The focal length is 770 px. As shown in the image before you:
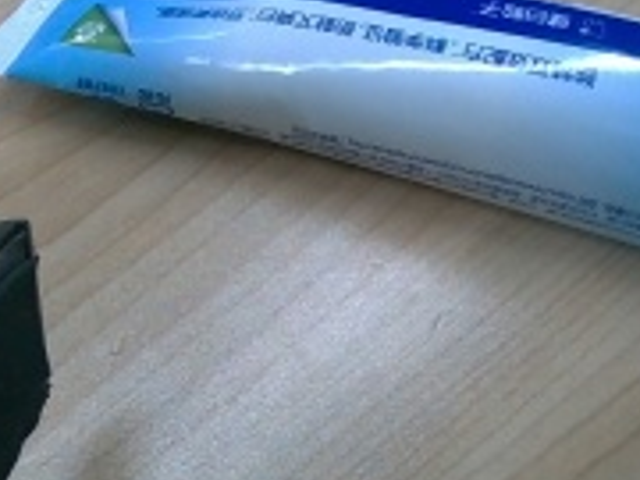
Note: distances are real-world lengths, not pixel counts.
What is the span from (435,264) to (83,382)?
66 millimetres

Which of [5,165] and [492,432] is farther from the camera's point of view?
[5,165]

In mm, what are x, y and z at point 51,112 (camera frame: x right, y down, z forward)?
(-54, -26, 156)

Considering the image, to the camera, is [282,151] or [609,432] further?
[282,151]

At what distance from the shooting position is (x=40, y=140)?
15.2cm

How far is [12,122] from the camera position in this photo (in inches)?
6.06

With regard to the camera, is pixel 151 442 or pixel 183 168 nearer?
pixel 151 442

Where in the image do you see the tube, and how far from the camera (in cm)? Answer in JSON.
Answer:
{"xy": [545, 115], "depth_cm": 12.8}

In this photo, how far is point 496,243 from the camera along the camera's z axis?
0.483ft

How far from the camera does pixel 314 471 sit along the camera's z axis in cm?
12.3

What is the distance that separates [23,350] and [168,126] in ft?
0.24

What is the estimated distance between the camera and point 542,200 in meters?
0.14

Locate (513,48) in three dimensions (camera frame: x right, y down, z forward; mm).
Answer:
(32, -32, 130)

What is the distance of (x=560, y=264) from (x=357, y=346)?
42 mm

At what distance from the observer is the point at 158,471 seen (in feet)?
0.40

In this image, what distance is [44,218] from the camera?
0.14 meters

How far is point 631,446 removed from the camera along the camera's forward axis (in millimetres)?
129

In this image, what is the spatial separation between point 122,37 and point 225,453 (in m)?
0.08
